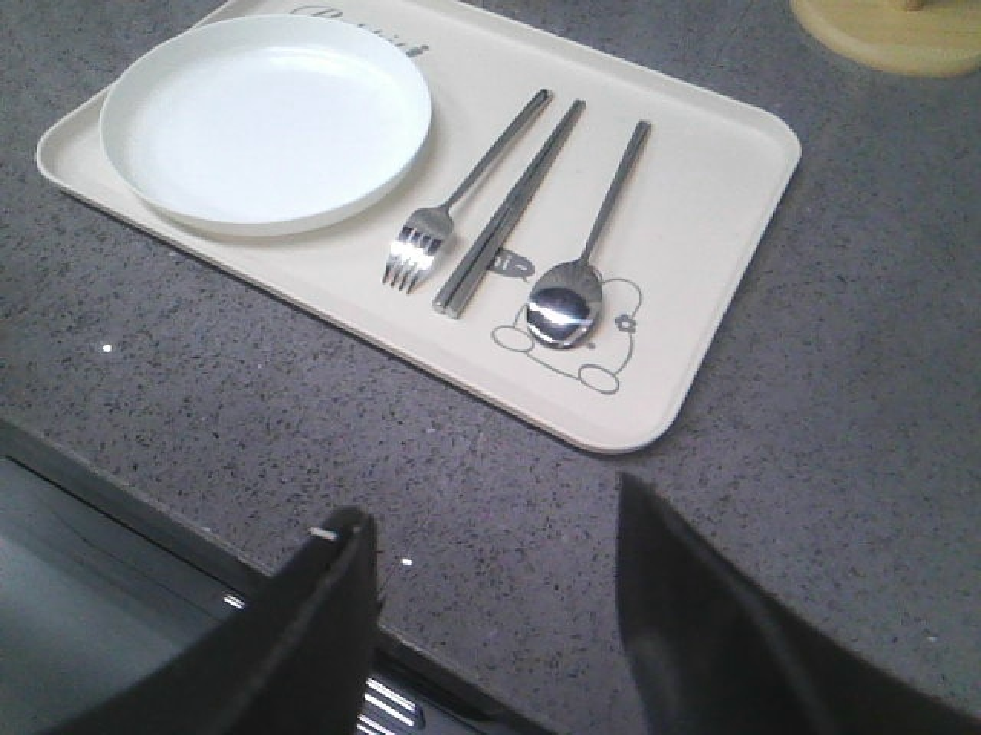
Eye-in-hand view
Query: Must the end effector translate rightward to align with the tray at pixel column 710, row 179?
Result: Yes.
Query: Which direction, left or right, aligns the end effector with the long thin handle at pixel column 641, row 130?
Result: Right.
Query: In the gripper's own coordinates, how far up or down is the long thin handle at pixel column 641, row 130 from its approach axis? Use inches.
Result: Up by 1.3 inches.
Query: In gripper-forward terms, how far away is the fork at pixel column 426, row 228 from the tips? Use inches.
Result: 11.5 inches.
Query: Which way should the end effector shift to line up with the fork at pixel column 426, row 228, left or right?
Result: Left.
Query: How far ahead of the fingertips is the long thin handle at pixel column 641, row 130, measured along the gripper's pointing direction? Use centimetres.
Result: 38.0 centimetres.
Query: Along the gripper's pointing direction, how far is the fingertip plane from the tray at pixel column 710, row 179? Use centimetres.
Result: 35.2 centimetres.
